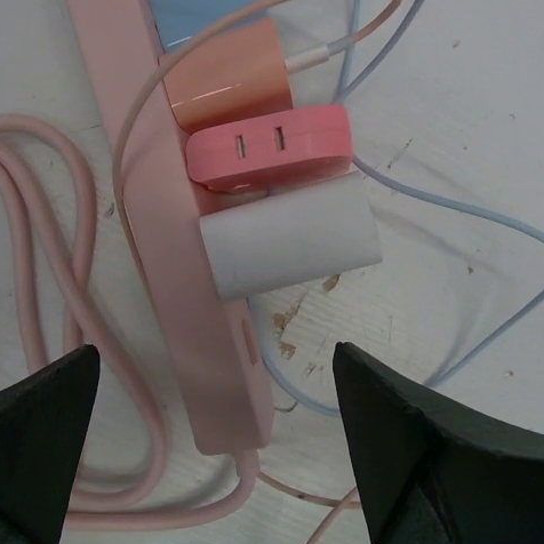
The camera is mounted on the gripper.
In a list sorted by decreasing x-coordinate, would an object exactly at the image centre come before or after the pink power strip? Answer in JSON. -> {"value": "before"}
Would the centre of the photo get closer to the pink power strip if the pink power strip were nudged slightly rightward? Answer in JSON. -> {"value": "yes"}
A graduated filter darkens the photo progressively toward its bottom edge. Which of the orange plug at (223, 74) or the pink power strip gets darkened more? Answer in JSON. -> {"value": "the pink power strip"}
